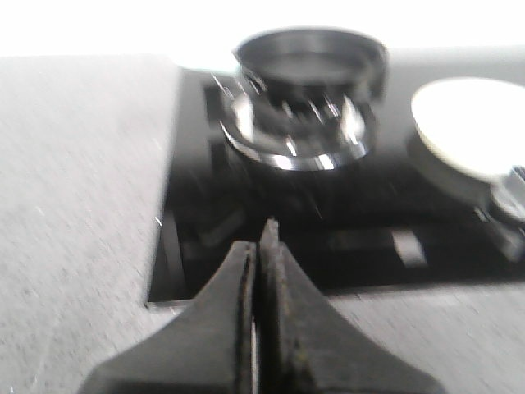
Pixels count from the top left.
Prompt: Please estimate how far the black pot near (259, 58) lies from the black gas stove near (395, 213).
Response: Taking depth into account, the black pot near (259, 58) and the black gas stove near (395, 213) are 23.1 centimetres apart.

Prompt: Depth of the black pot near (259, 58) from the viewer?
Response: The distance from the camera to the black pot near (259, 58) is 45.9 centimetres.

